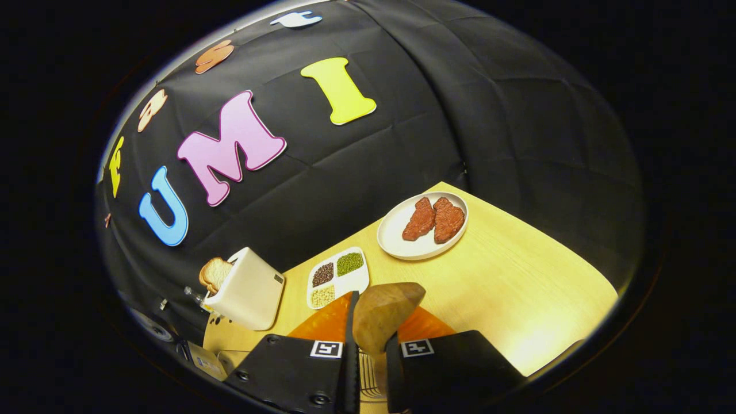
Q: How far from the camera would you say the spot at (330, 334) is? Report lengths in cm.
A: About 7.1cm.
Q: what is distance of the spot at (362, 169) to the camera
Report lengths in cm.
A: 58.3cm from the camera.
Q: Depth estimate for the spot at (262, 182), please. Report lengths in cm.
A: About 49.4cm from the camera.
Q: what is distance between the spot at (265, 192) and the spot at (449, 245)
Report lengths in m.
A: Somewhere around 0.523m.
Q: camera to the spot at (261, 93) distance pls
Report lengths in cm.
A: Its depth is about 40.2cm.
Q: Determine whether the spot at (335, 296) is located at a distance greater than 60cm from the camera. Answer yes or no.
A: No.
